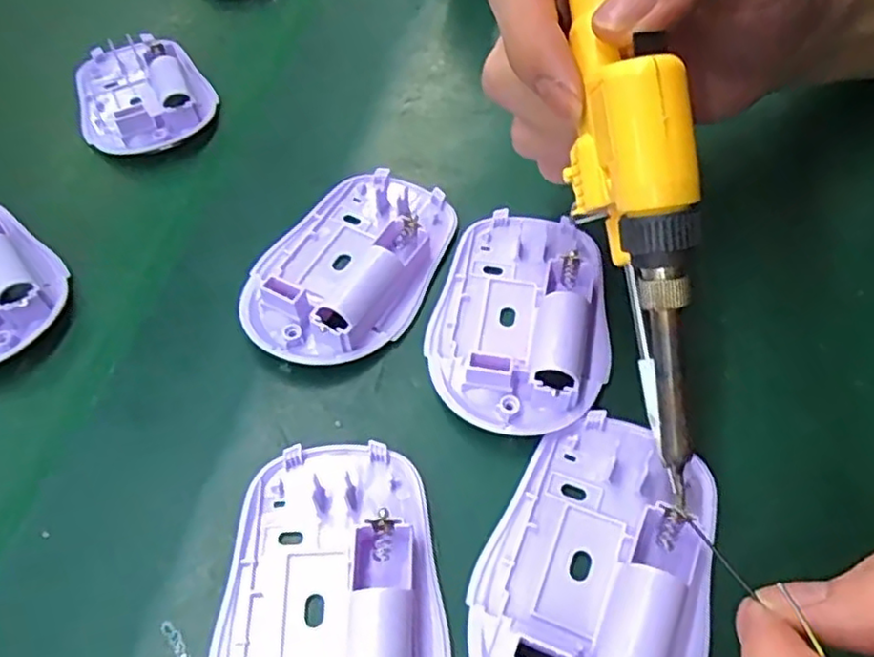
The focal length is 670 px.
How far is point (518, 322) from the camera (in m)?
0.231
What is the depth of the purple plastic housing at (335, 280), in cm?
25.2
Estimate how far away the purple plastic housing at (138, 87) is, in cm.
32.3
